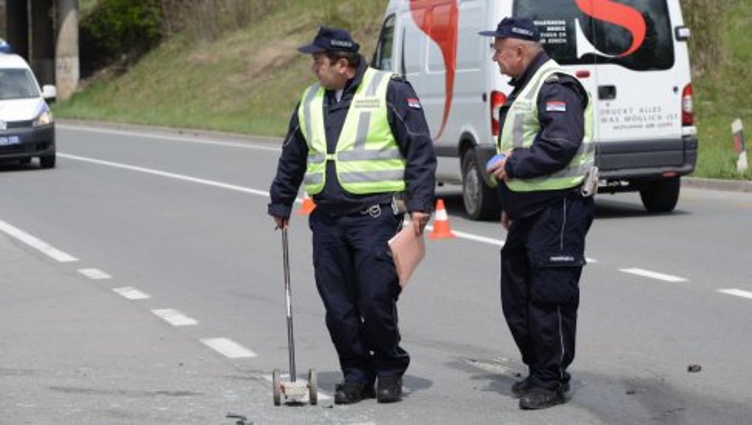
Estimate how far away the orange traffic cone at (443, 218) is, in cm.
1484.4
